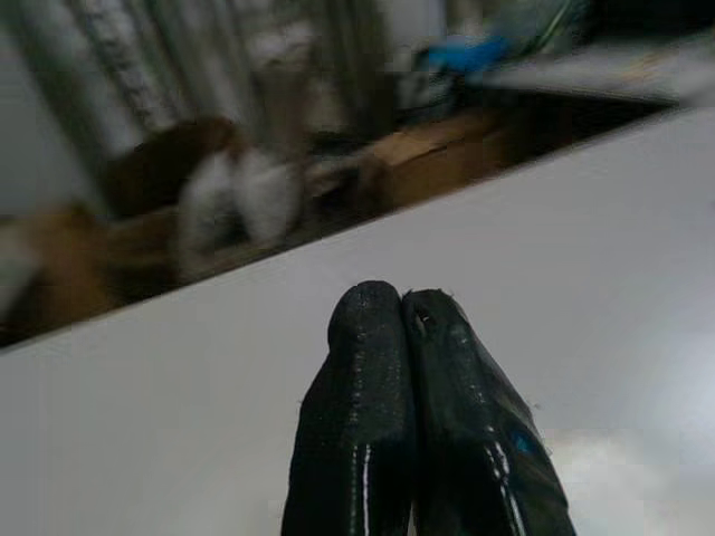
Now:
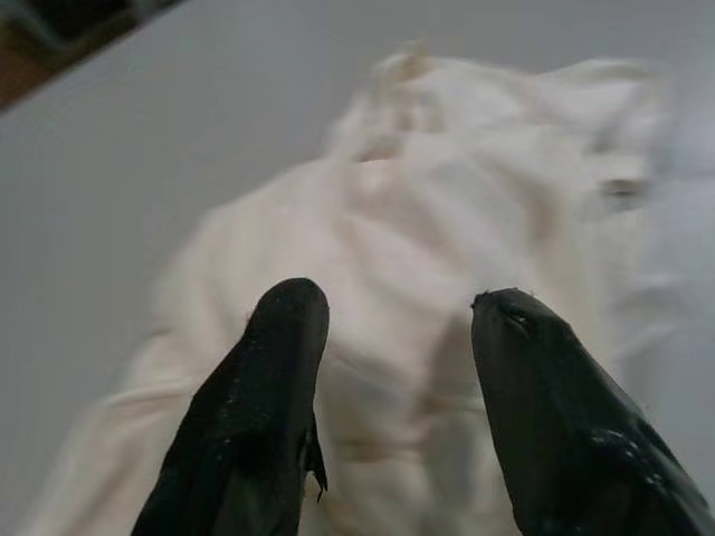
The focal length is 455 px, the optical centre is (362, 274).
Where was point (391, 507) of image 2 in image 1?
out of view
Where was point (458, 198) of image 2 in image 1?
out of view
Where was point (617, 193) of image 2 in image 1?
out of view
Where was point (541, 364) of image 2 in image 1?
on the gripper
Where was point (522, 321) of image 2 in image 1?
on the gripper
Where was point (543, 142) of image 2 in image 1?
out of view
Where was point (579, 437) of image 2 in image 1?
on the gripper
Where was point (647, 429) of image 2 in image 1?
on the gripper
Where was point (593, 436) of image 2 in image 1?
on the gripper
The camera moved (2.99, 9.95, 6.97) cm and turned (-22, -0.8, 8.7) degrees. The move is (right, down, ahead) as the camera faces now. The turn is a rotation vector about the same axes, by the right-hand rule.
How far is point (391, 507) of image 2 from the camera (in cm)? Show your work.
Same point in image 1: out of view, so can't triangulate
Depth ≈ 11.2 cm
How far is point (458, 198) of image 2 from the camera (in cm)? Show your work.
Same point in image 1: out of view, so can't triangulate
Depth ≈ 14.6 cm
